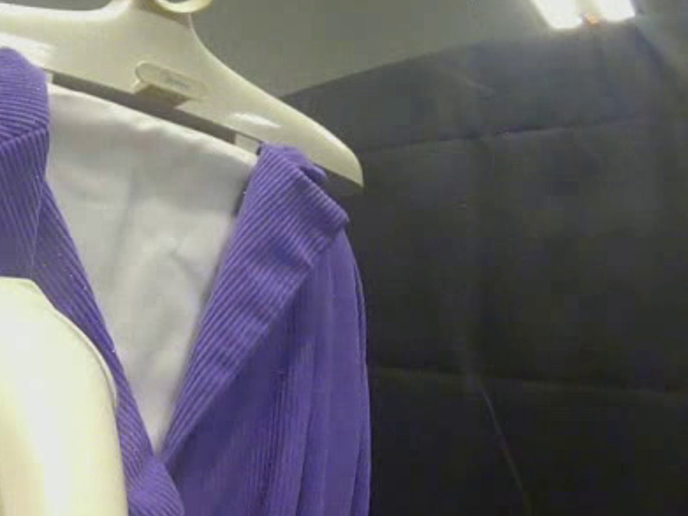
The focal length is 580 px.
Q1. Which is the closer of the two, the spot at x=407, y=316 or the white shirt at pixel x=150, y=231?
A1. the white shirt at pixel x=150, y=231

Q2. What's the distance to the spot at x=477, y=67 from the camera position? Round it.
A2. roughly 94cm

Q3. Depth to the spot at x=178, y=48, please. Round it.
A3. roughly 34cm

